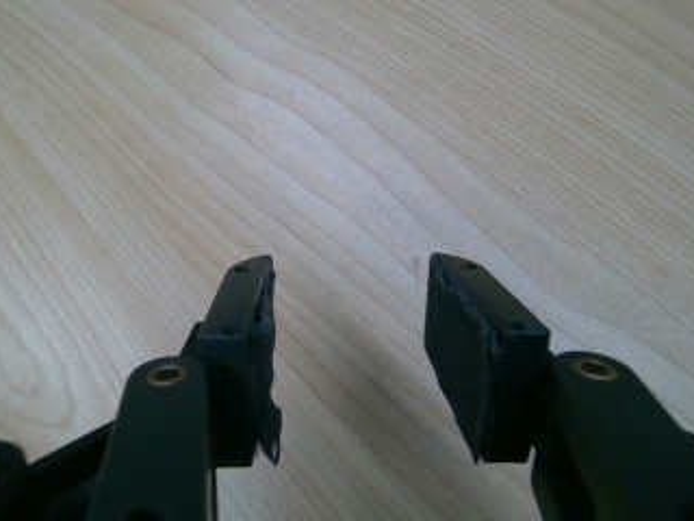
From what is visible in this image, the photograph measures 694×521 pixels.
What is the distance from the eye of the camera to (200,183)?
0.496 feet

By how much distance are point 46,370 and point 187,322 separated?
42 millimetres

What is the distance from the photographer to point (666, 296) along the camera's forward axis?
142 millimetres

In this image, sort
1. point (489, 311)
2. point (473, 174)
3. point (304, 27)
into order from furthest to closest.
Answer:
point (304, 27) > point (473, 174) > point (489, 311)

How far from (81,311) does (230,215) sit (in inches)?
2.09

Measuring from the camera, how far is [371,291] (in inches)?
5.48

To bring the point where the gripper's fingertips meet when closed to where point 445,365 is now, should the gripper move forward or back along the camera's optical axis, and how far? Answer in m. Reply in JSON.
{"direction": "back", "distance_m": 0.018}

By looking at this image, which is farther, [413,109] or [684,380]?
[413,109]

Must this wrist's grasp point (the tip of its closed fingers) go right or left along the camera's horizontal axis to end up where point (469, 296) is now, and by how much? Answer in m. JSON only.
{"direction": "right", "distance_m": 0.021}

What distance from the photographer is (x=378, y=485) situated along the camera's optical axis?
0.120 m

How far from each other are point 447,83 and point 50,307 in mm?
149

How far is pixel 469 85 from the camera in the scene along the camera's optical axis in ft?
0.550

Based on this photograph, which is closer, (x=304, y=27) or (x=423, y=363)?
(x=423, y=363)

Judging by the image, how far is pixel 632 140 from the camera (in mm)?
161

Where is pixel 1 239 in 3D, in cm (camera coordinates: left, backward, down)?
(11.1, -14.2, -0.7)

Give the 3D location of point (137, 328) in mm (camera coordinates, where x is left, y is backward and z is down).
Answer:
(61, -133, 20)

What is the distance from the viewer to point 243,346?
7.1 centimetres

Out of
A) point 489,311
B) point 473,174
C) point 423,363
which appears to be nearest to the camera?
point 489,311

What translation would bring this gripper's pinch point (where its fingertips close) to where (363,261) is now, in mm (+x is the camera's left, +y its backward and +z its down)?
(-5, -30, -8)

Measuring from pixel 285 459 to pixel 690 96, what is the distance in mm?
177

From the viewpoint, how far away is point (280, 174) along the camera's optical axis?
0.153 metres

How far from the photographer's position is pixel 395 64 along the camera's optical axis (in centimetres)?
17.0

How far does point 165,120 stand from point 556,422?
0.149 metres

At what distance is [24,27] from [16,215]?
3.37 inches

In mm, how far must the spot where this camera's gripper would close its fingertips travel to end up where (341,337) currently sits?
25

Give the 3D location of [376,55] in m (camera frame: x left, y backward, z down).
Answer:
(-0.010, -0.172, -0.074)

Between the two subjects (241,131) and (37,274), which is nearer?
(37,274)
